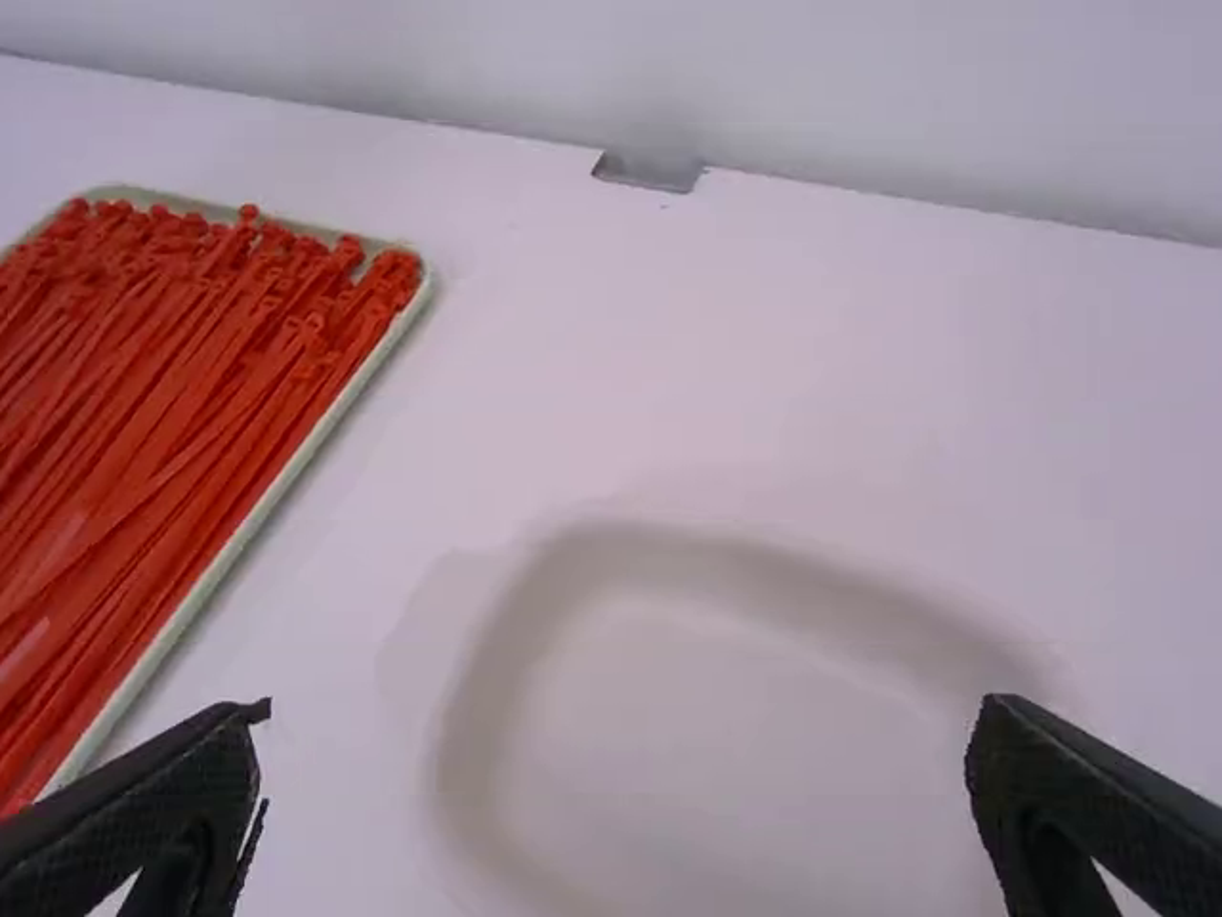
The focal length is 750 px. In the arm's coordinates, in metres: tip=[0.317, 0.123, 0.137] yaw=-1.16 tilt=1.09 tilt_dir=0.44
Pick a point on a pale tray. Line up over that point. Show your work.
Pale tray: pixel (281, 486)
Going straight down, the gripper lands at: (658, 904)
Gap right in the image ≈ -0.157 m
Gap up in the image ≈ 0.159 m
Image right, in the arm's axes = (cos(yaw), sin(yaw)) = (cos(-1.16), sin(-1.16)) = (0.399, -0.917)
Image up, in the arm's axes = (-sin(yaw), cos(yaw)) = (0.917, 0.399)
Move = gap right × image right + gap up × image up = -0.157 × (0.399, -0.917) + 0.159 × (0.917, 0.399) = (0.083, 0.207) m
New position = tip + move = (0.317, 0.123) + (0.083, 0.207) = (0.400, 0.330) m
Distance to move = √(0.083² + 0.207²) = 0.223 m
Lined up already (within 0.02 m)? 0.223 ≥ 0.02, so no
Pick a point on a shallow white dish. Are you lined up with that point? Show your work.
Shallow white dish: pixel (726, 726)
Going straight down, the gripper lands at: (658, 904)
Gap right in the image ≈ 0.026 m
Gap up in the image ≈ 0.054 m
Image right, in the arm's axes = (cos(yaw), sin(yaw)) = (cos(-1.16), sin(-1.16)) = (0.399, -0.917)
Image up, in the arm's axes = (-sin(yaw), cos(yaw)) = (0.917, 0.399)
Move = gap right × image right + gap up × image up = 0.026 × (0.399, -0.917) + 0.054 × (0.917, 0.399) = (0.060, -0.002) m
New position = tip + move = (0.317, 0.123) + (0.060, -0.002) = (0.377, 0.121) m
Distance to move = √(0.060² + (-0.002)²) = 0.060 m
Lined up (within 0.02 m)? 0.060 ≥ 0.02, so no
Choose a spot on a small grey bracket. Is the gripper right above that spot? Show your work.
Small grey bracket: pixel (648, 172)
Going straight down, the gripper lands at: (658, 904)
Gap right in the image ≈ 0.010 m
Gap up in the image ≈ 0.399 m
Image right, in the arm's axes = (cos(yaw), sin(yaw)) = (cos(-1.16), sin(-1.16)) = (0.399, -0.917)
Image up, in the arm's axes = (-sin(yaw), cos(yaw)) = (0.917, 0.399)
Move = gap right × image right + gap up × image up = 0.010 × (0.399, -0.917) + 0.399 × (0.917, 0.399) = (0.370, 0.150) m
New position = tip + move = (0.317, 0.123) + (0.370, 0.150) = (0.687, 0.273) m
Distance to move = √(0.370² + 0.150²) = 0.399 m
Lined up (within 0.02 m)? 0.399 ≥ 0.02, so no
